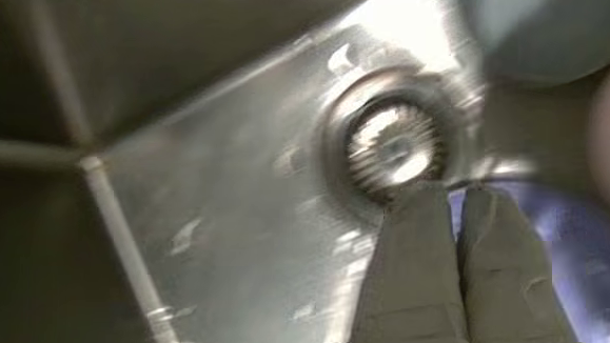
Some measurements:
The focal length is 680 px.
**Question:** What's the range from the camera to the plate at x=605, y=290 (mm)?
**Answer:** 430 mm.

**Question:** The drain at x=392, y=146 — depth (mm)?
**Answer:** 493 mm.

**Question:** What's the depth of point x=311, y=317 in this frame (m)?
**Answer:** 0.509 m.

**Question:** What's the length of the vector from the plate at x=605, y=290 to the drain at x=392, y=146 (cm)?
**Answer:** 17.9 cm.

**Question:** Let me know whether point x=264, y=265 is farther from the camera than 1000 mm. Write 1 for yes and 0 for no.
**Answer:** 0

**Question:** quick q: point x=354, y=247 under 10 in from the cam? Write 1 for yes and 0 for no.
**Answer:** 0

